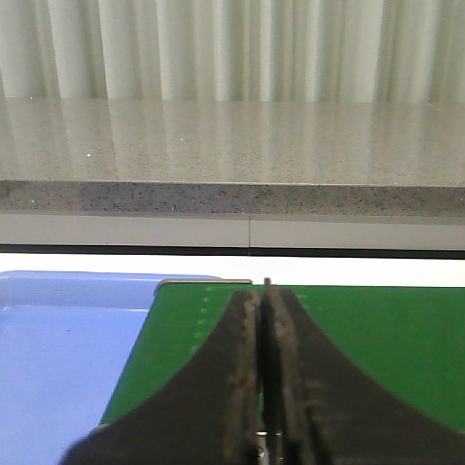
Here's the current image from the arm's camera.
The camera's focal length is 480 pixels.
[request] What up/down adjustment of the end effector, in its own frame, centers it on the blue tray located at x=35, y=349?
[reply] Down by 0.18 m
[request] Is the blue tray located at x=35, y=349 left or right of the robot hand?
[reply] Left
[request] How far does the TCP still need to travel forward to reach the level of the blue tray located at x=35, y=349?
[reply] 0.25 m
